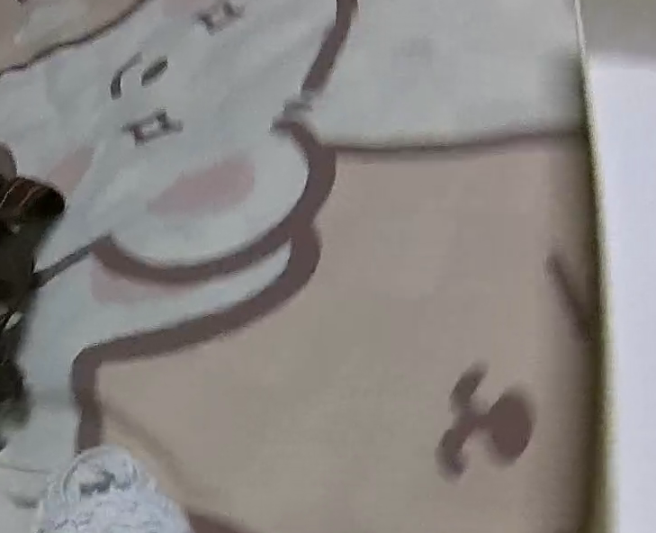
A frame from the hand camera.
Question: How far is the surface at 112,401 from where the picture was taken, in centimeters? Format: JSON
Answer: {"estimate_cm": 22.8}

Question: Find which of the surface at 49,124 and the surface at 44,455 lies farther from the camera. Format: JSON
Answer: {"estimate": "surface at 49,124"}

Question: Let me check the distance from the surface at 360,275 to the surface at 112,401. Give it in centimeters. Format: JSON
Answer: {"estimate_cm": 10.1}

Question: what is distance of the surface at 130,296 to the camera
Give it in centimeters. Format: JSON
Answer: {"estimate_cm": 25.8}

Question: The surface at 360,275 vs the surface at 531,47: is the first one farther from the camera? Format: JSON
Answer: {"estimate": false}

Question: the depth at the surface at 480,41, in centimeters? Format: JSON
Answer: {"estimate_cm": 32.6}

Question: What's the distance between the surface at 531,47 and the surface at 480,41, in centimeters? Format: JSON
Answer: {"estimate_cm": 2.6}

